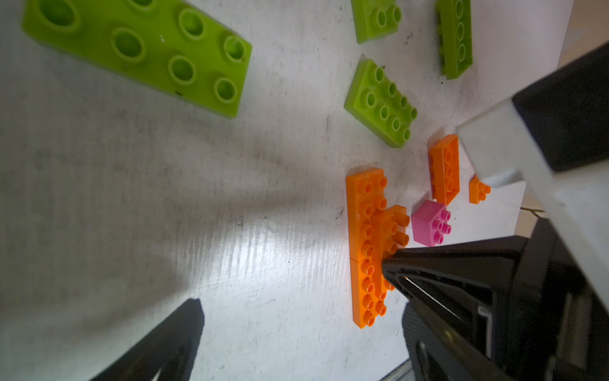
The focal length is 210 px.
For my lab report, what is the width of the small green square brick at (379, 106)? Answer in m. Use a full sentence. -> The physical width of the small green square brick at (379, 106) comes out to 0.033 m.
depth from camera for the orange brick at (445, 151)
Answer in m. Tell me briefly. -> The depth of the orange brick at (445, 151) is 0.207 m.
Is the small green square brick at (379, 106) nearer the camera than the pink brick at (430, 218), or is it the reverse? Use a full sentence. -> Of the small green square brick at (379, 106) and the pink brick at (430, 218), the one in front from the camera's view is the small green square brick.
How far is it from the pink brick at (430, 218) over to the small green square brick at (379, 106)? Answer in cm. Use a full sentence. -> Measured in 3D, the distance from the pink brick at (430, 218) to the small green square brick at (379, 106) is 12.0 cm.
